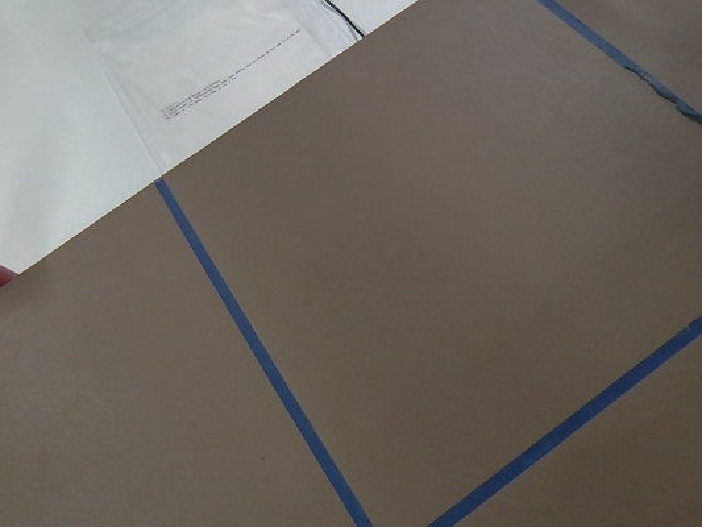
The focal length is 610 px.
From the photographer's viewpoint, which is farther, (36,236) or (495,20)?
(36,236)

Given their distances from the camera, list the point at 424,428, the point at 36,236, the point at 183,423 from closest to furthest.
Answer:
1. the point at 424,428
2. the point at 183,423
3. the point at 36,236

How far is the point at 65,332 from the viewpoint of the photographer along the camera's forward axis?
0.555 meters

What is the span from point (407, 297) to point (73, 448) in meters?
0.299

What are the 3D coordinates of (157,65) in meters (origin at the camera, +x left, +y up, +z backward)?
(0.253, 0.260, -0.810)

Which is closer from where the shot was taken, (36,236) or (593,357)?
(593,357)

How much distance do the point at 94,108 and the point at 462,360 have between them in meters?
0.608

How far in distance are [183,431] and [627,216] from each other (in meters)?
0.390

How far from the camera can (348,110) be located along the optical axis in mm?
578

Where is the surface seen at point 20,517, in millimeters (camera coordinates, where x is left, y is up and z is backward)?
(262, -201, -498)

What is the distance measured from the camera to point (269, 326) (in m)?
0.511

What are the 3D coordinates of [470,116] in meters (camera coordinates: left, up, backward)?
(-0.107, 0.132, -0.543)

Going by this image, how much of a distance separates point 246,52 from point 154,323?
1.328 ft

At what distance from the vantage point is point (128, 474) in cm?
49.0

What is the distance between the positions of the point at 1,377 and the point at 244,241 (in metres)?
0.244

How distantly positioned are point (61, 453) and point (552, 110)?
1.652 feet

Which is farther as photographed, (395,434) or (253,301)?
(253,301)

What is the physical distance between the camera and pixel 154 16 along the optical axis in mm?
848

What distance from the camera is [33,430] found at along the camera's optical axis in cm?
52.5

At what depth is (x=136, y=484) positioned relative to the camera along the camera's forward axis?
1.593ft

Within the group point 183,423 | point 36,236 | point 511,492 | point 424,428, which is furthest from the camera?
point 36,236

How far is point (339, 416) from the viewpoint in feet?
1.536

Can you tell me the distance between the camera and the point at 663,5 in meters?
0.541
